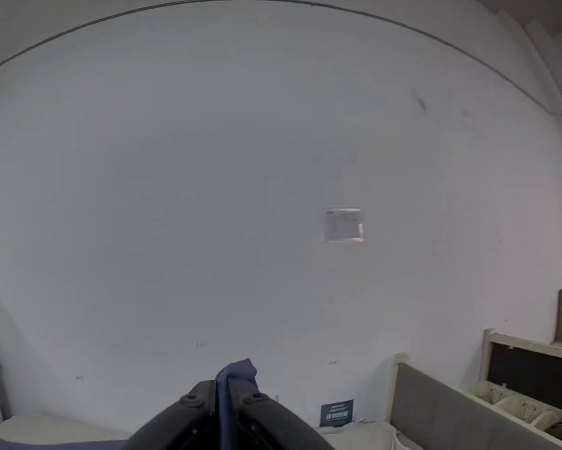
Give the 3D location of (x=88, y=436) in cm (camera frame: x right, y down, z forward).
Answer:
(-85.4, 96.5, 69.1)

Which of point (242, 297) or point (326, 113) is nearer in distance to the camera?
point (242, 297)

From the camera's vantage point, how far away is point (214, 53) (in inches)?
53.90

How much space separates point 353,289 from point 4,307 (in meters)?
1.898

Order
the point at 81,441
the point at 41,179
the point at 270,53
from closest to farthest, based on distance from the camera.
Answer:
the point at 81,441, the point at 41,179, the point at 270,53

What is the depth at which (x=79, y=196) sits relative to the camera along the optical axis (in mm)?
1034

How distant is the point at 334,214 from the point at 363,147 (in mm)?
442

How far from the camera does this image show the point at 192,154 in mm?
1194

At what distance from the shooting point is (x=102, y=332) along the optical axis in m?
0.930

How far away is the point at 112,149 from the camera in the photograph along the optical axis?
111.6 centimetres

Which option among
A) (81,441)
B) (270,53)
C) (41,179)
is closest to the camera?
(81,441)

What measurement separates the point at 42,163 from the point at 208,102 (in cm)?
99.2

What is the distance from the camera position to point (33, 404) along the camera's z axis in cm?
72.6

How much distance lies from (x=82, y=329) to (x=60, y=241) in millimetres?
458

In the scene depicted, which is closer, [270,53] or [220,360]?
[220,360]

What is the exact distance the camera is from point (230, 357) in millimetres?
1038

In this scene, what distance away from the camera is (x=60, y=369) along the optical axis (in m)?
0.830

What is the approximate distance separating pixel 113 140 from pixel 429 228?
1.752 m

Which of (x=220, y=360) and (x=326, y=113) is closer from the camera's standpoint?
(x=220, y=360)

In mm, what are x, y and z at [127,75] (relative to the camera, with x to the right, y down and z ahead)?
(-835, -931, 1223)

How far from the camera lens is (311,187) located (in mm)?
1280

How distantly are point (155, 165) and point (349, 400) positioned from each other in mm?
1508

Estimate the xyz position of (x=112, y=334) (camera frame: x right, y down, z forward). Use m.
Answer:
(-0.757, 0.483, 0.939)
